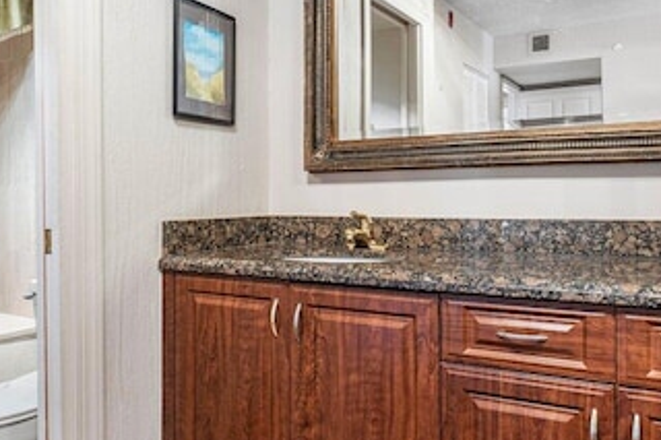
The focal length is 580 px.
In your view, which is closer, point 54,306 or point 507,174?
point 54,306

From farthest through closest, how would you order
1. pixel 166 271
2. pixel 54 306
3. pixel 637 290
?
1. pixel 166 271
2. pixel 54 306
3. pixel 637 290

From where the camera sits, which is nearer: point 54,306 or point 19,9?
point 54,306

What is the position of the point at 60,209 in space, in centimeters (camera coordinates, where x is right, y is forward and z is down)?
(-72, 151, -3)

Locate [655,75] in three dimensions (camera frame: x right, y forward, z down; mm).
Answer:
(916, 1712, -411)

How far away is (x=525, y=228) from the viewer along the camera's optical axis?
1.89 metres

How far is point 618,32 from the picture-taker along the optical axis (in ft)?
5.78

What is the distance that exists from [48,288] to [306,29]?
133 centimetres

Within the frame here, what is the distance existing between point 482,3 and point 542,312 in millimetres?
1130

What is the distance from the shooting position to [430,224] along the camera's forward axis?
2.05 metres

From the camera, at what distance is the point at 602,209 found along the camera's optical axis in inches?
71.0

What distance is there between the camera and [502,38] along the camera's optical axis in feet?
6.32

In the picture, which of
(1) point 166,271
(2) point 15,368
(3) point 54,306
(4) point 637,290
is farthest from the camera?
(2) point 15,368

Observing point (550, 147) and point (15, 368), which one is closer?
point (550, 147)

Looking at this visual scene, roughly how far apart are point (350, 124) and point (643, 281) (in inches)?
47.7

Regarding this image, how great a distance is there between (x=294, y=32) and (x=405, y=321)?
1.35 meters

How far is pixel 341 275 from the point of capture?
150 cm

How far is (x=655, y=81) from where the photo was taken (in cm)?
171

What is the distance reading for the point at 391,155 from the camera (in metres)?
2.10

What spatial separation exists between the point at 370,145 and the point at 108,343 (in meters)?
1.12

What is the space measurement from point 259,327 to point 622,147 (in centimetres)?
116

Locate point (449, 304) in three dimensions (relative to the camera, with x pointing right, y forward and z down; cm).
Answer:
(27, 138, 20)

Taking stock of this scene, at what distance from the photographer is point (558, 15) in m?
1.84
